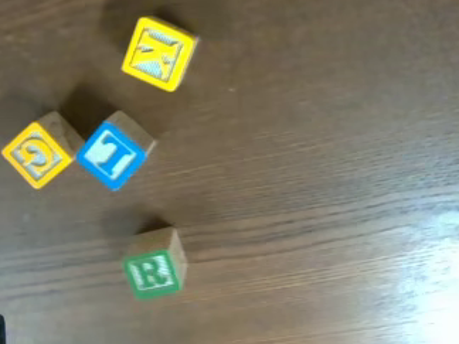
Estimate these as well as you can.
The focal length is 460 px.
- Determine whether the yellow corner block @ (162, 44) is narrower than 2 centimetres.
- no
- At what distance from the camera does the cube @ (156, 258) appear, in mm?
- approx. 278 millimetres
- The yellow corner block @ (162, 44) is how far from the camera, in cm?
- approx. 23.7 centimetres
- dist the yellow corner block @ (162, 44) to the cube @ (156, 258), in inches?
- approx. 5.0 inches
